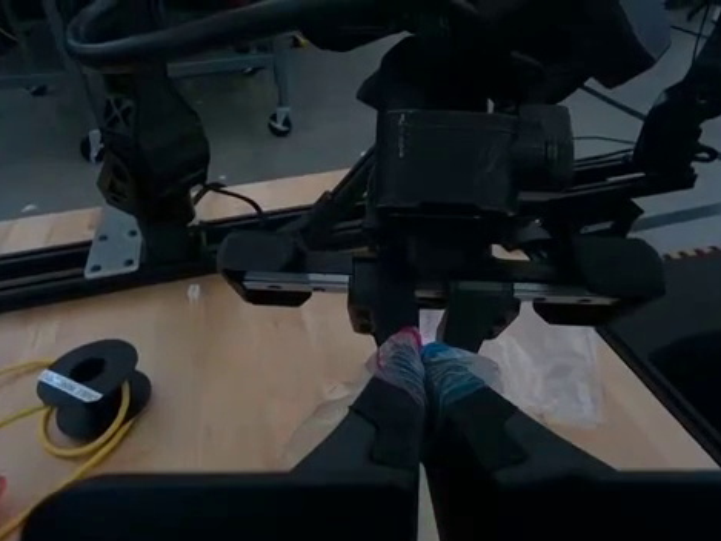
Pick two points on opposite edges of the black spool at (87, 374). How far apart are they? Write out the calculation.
True size ≈ 6.2 cm
Edge pixels: (74, 350), (113, 419)
Size in pixels = √((113 - 74)² + (419 - 350)²) = 79 px
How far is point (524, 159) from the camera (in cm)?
16.6
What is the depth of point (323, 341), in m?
0.44
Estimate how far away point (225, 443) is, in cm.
35.8
